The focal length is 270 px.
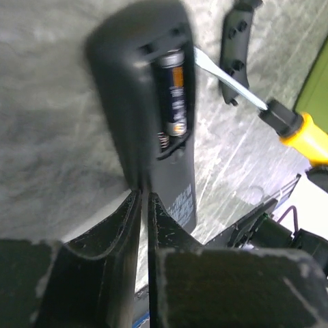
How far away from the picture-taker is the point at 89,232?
87 millimetres

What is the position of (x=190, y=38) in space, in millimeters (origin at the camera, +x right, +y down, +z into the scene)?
(10, -50, 107)

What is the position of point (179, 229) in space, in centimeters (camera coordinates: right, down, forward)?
(0.5, 2.3, 9.2)

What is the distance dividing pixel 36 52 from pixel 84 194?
71 mm

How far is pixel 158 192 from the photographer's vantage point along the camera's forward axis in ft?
0.504

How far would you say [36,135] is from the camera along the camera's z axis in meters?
0.098

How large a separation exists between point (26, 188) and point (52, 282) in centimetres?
8.6

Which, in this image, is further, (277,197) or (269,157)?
(277,197)

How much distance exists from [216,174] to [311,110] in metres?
0.156

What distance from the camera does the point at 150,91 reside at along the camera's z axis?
4.13 inches

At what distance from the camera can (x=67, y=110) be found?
0.103 meters

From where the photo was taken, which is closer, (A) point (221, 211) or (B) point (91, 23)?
(B) point (91, 23)

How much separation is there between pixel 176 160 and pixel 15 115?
0.275 ft

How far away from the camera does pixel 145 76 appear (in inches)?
3.89

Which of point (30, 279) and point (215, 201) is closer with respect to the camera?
point (30, 279)

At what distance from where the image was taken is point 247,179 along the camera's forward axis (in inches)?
13.80

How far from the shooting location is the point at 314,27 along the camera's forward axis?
259 mm
